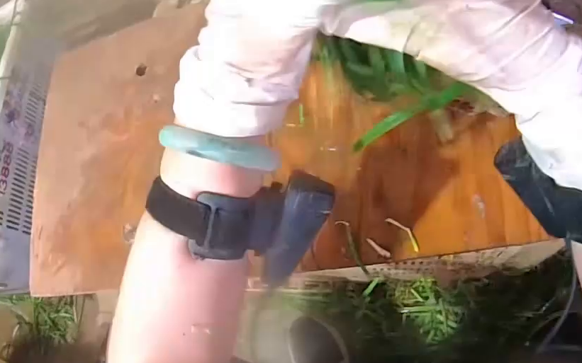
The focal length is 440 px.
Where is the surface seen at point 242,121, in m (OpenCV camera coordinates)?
(-0.024, -0.030, 0.216)

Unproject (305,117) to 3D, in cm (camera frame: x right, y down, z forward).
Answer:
(1.7, -7.2, 48.9)

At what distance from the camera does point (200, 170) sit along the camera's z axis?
8.87 inches

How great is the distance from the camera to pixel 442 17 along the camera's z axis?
0.17 metres

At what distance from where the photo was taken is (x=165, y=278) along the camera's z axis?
23.0cm

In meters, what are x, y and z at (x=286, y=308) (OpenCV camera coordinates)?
(-0.008, 0.234, 0.780)

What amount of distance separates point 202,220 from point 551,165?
18.4 cm

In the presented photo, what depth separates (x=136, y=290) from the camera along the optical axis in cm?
23.3

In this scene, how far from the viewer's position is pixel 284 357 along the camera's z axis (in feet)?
2.40

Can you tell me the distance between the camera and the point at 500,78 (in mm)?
176

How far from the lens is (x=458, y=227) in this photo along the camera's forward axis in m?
0.41

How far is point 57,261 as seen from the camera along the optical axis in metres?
0.52

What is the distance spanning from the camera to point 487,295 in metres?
0.66

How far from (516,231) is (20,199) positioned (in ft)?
2.86
